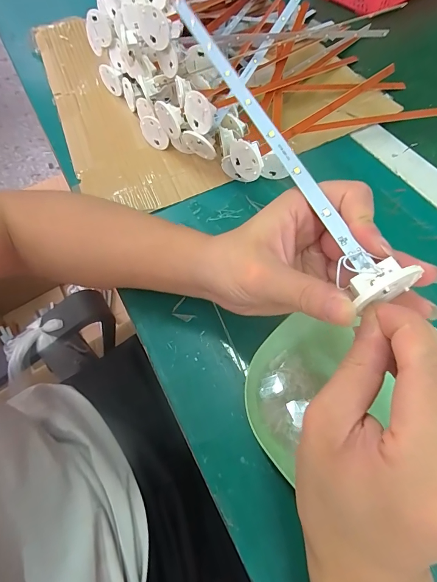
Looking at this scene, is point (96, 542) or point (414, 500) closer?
point (414, 500)

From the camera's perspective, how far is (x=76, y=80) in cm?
48.1

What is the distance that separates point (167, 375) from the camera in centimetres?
28.4

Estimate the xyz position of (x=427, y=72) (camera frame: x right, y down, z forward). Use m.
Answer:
(0.278, -0.290, 0.413)

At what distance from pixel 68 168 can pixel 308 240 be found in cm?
33.1

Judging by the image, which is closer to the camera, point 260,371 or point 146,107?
point 260,371

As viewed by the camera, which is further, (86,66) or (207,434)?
(86,66)

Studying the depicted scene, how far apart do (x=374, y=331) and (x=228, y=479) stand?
15.8 cm

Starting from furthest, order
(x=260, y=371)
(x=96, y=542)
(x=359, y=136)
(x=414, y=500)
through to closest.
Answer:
1. (x=359, y=136)
2. (x=96, y=542)
3. (x=260, y=371)
4. (x=414, y=500)

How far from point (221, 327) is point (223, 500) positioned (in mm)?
121

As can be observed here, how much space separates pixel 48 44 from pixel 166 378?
0.554m

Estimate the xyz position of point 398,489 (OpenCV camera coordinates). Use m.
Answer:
(0.059, 0.064, 0.115)

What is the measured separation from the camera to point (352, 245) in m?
0.175

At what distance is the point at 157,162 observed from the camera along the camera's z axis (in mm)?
391

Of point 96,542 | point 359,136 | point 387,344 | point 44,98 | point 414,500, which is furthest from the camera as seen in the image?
point 44,98

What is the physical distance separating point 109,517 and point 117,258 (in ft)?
0.847

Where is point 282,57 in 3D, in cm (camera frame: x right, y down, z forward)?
(7.7, -27.9, 37.9)

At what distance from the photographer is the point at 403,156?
1.140ft

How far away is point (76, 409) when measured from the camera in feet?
1.400

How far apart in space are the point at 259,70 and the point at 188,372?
352 mm

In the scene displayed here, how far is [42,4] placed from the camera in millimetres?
915

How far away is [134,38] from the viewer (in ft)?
1.117

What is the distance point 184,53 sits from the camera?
1.170 ft
